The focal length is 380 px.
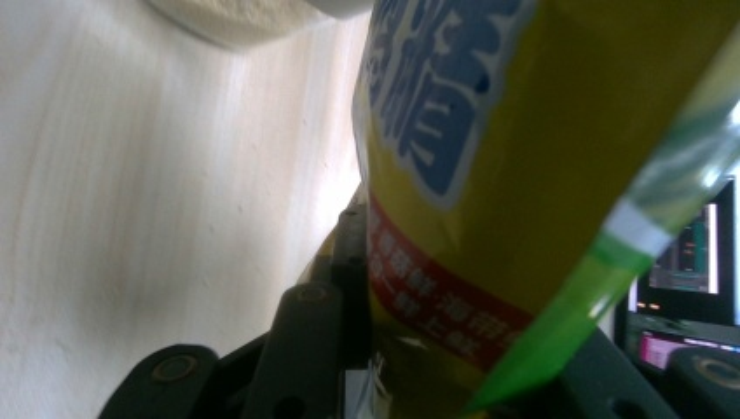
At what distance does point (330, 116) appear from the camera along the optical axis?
0.248 meters

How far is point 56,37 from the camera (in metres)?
0.132

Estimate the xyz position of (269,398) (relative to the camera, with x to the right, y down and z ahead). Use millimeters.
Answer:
(-14, 27, 53)

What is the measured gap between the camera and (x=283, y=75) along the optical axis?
21.5cm

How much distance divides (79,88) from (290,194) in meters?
0.109

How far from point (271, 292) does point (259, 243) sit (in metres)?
0.029

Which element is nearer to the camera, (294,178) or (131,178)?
(131,178)

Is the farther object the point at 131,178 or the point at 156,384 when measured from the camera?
the point at 131,178

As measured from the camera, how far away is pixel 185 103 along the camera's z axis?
169 mm

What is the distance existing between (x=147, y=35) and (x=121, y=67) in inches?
0.73

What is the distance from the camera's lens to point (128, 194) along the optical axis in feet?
0.492

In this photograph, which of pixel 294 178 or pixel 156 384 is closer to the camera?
pixel 156 384

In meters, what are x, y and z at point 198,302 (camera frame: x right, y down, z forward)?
(-0.079, 0.043, 0.175)

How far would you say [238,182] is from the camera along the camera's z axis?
7.55 inches

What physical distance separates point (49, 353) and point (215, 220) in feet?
0.254

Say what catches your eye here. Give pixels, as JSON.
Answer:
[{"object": "packet", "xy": [524, 164]}]

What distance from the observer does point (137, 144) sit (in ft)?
0.501

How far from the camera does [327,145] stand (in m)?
0.247
